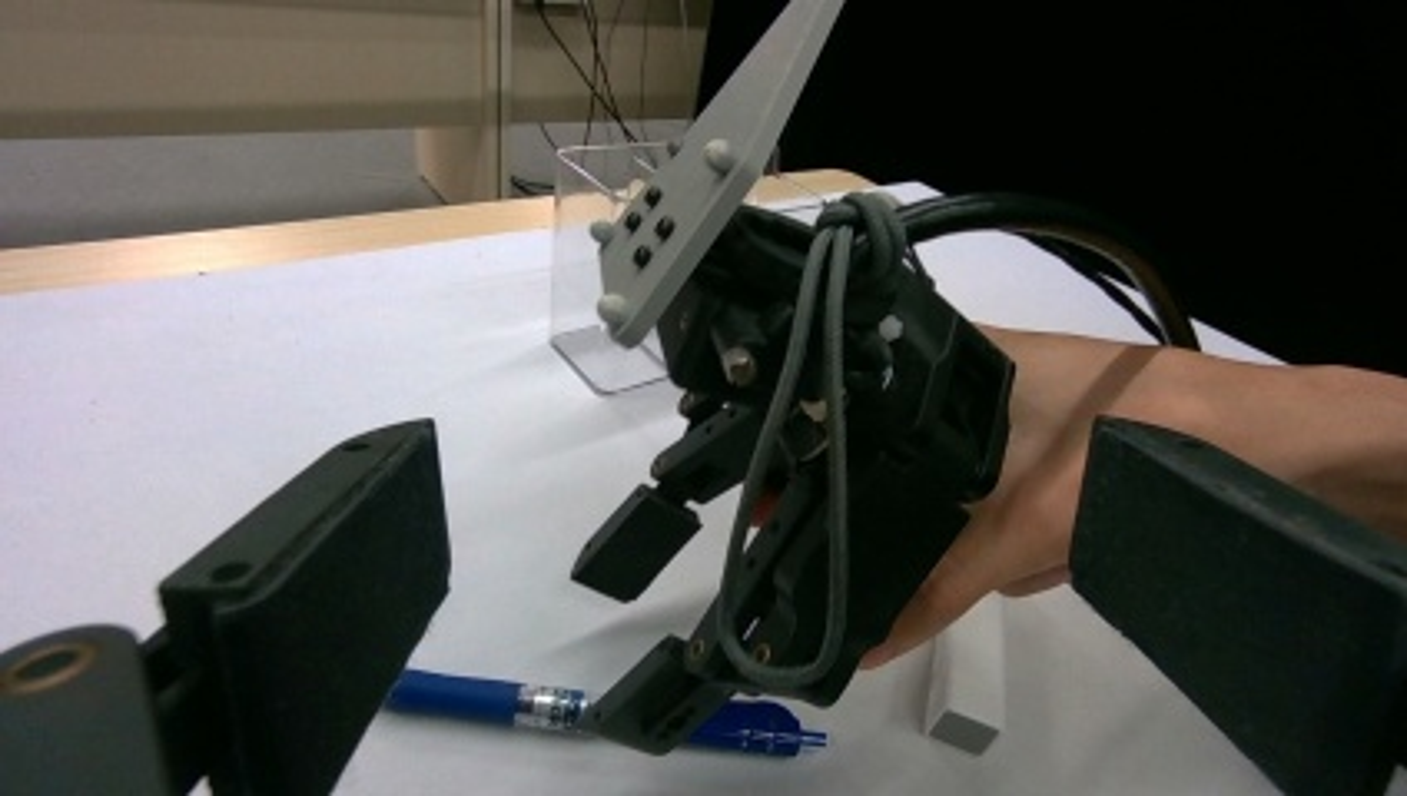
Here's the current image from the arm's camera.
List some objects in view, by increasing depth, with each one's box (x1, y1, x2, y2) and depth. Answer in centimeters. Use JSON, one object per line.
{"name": "white rectangular block", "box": [926, 594, 1005, 756], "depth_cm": 23.0}
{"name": "clear acrylic stand", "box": [551, 143, 670, 395], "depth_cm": 30.7}

